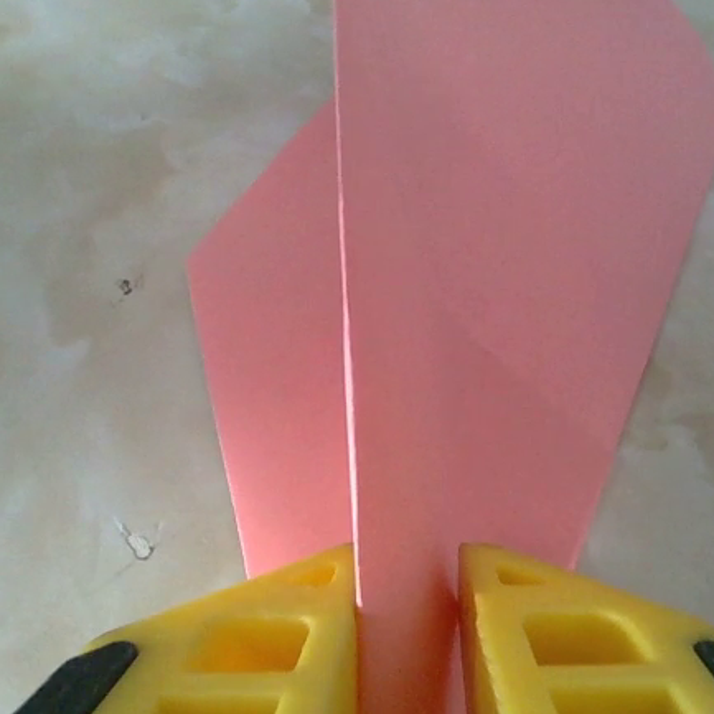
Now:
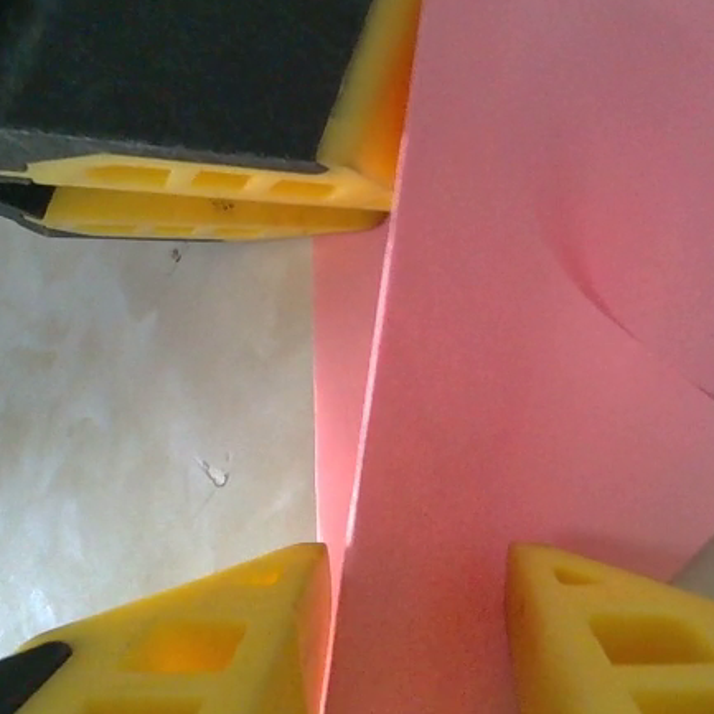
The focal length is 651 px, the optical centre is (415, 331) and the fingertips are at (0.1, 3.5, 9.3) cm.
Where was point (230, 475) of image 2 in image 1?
[156, 548]
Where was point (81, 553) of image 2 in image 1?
out of view
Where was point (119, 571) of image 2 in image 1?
out of view
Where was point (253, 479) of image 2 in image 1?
[186, 557]
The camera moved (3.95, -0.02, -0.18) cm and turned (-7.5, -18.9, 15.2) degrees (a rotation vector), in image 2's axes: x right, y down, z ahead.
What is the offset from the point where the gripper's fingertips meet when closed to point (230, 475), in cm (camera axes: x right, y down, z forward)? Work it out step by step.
Same point in image 1: (156, 548)
Lens distortion: small
Without the rotation = (156, 548) rotated by (7.5, 18.9, -15.2) degrees = (434, 475)
Disparity in x = 434 − 230 = 204 px
Pixels from centre = 434 − 415 = 19 px
Depth = (focal length × move right − pixels from centre × move ahead) / disparity = (651 × 3.95 − 19 × (-0.18)) / 204 = (2571.45 − (-3.42)) / 204 = 2574.87 / 204 = 12.6 cm
Right of the camera = (x − centre x) × depth / focal length = (230 − 415) × 12.6 / 651 = -3.6 cm
Down from the camera = (y − centre y) × depth / focal length = (475 − 331) × 12.6 / 651 = 2.8 cm
Offset = (right, down, depth) − fingertips = (-3.6, 2.8, 12.6) − (0.1, 3.5, 9.3) = (-3.7, -0.7, 3.3) cm
Would the fingertips close on that exact spot? no
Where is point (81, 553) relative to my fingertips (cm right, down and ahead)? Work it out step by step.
Same point in image 1: out of view, so can't triangulate
Depth by eye ≈ 13.3 cm
Right of the camera = (x − centre x) × depth / focal length = (81 − 415) × 13.3 / 651 = -6.8 cm
Down from the camera = (y − centre y) × depth / focal length = (553 − 331) × 13.3 / 651 = 4.5 cm
Offset = (right, down, depth) − fingertips = (-6.8, 4.5, 13.3) − (0.1, 3.5, 9.3) = (-6.9, 1.0, 4.0) cm
Would the fingertips close on that exact spot? no
